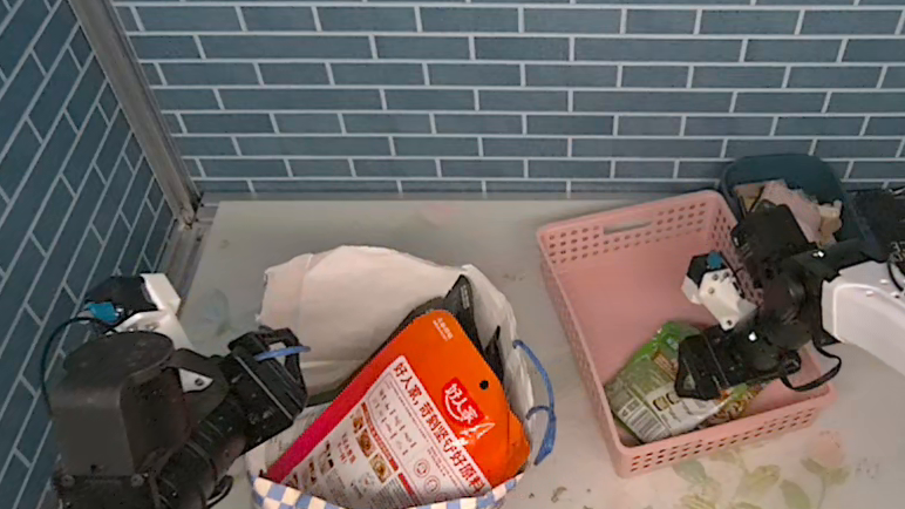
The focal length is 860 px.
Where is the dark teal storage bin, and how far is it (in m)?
(805, 170), 1.203 m
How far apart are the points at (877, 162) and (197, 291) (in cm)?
95.3
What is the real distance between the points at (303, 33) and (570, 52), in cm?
33.2
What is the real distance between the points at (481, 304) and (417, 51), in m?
0.412
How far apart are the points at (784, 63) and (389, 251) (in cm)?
59.0
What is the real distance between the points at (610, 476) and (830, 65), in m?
0.590
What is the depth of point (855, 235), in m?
1.140
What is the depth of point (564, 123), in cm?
117.7
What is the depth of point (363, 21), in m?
1.052
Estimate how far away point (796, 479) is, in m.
0.964
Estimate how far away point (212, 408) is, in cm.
54.6
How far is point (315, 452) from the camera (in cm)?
81.6
